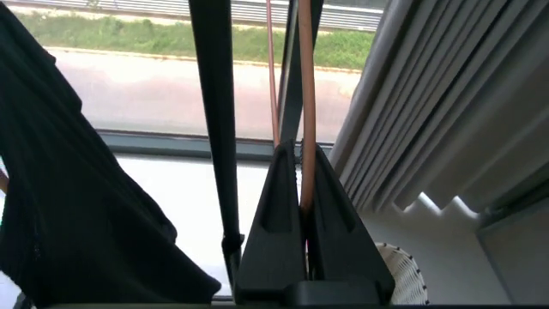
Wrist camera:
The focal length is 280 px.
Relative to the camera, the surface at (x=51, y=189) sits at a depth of 29.3 centimetres.
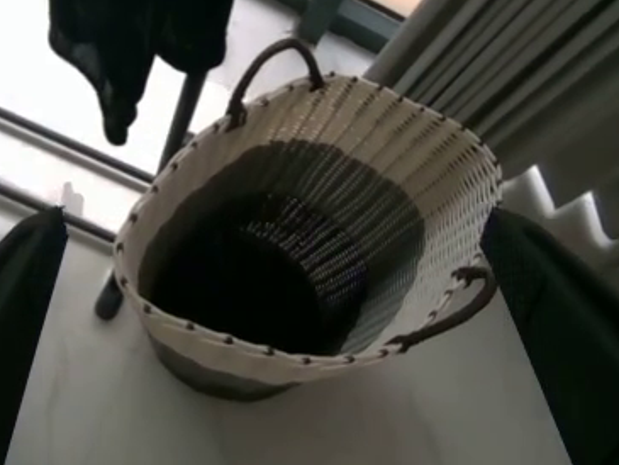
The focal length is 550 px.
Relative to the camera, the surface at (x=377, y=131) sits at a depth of 98.6 centimetres.
